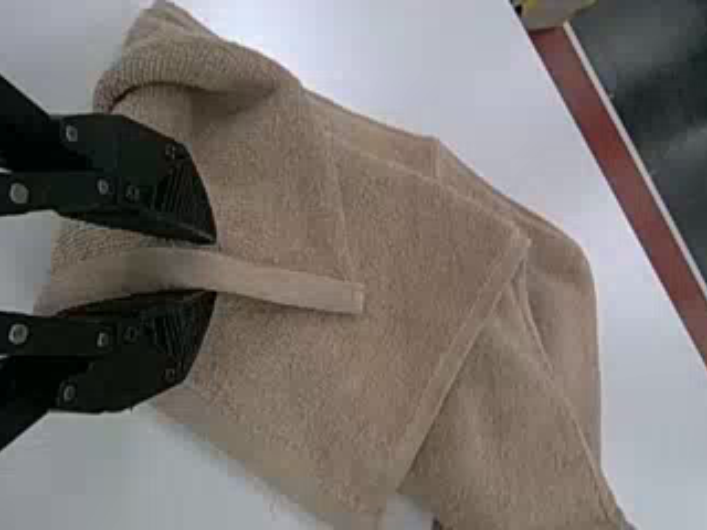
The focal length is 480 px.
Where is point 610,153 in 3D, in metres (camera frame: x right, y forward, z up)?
(1.386, 2.492, 0.601)

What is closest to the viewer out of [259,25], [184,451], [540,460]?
[184,451]

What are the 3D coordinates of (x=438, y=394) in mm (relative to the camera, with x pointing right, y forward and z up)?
(44, 247, -67)

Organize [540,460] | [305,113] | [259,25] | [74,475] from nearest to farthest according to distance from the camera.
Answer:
[74,475], [305,113], [540,460], [259,25]

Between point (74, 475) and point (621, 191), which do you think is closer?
point (74, 475)

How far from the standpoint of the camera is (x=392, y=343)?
0.825ft

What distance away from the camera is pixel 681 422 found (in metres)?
0.428

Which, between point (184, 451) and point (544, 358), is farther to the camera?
point (544, 358)

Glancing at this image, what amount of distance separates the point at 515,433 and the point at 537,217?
0.171 meters

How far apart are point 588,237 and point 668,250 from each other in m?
2.608

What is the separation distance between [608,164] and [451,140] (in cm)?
247.1

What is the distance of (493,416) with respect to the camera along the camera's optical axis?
0.258 metres

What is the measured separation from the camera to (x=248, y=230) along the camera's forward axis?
0.225m

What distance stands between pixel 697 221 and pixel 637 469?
3256 millimetres

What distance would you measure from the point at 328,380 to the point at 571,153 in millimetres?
363

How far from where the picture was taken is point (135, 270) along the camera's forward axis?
0.185 meters

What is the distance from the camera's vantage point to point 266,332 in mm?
225

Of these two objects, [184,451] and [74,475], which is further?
[184,451]

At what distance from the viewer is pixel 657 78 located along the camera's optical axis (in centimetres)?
336.4

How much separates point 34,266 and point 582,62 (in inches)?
120.99

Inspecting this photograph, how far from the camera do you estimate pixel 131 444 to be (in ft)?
0.614

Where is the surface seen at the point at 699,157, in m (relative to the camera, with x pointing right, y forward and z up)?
(2.550, 3.367, 0.791)

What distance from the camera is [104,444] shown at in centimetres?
18.3
